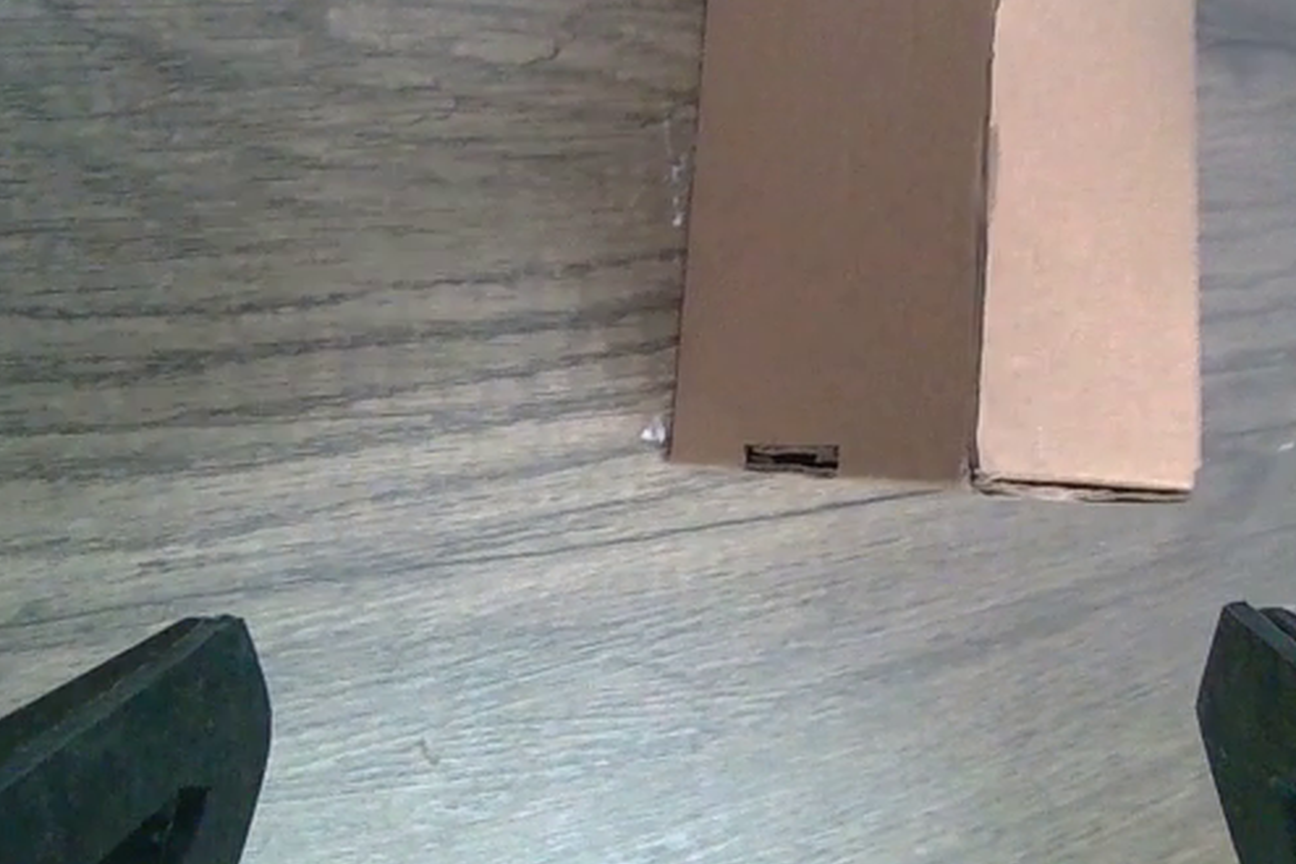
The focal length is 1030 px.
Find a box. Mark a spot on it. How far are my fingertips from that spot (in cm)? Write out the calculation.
Where the fingertips would meet: pixel (734, 673), depth ≈ 9.5 cm
Box: pixel (946, 276), depth ≈ 15.0 cm
Ahead = object depth - fingertip depth = 15.0 - 9.5 = 5.5 cm
Right of the fingertips ≈ 3.1 cm
Down from the fingertips ≈ -3.8 cm
Straight-line distance = √(ahead² + right² + down²) = √(5.5² + 3.1² + (-3.8)²) = 7.4 cm
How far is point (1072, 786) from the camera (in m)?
0.264
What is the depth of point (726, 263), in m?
0.211
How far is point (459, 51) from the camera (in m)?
0.210
